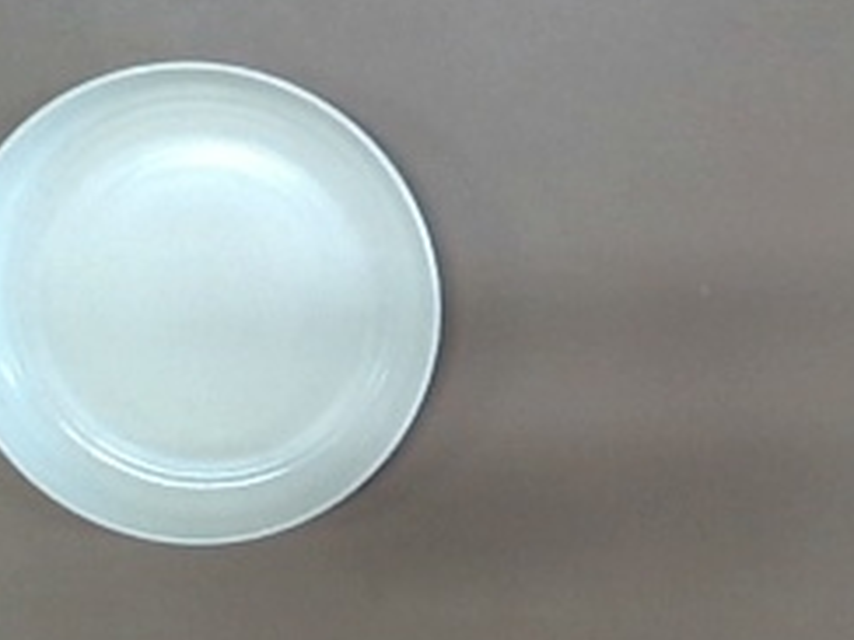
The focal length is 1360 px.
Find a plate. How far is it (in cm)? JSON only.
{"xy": [197, 278], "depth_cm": 56.2}
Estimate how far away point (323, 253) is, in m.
0.561
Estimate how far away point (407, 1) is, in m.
0.552
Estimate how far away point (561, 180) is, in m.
0.561
